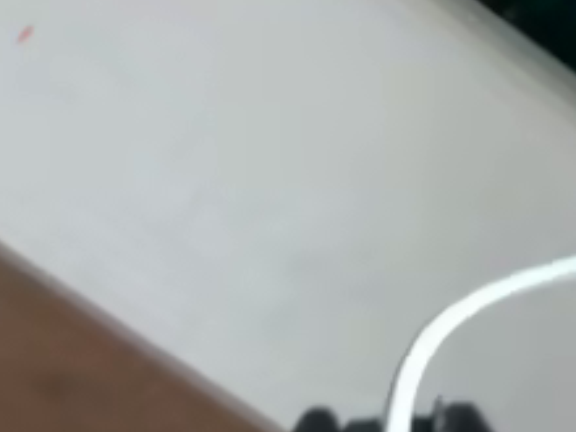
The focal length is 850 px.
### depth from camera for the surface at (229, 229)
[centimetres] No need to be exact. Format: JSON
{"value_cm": 68}

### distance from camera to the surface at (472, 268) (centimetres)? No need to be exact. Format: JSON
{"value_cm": 65}

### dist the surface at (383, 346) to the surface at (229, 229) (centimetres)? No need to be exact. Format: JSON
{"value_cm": 16}

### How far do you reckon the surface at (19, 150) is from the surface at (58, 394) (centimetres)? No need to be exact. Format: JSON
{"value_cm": 19}

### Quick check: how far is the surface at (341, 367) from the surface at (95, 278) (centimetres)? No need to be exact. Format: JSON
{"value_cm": 21}

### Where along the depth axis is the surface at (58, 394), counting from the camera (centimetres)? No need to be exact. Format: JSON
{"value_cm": 63}

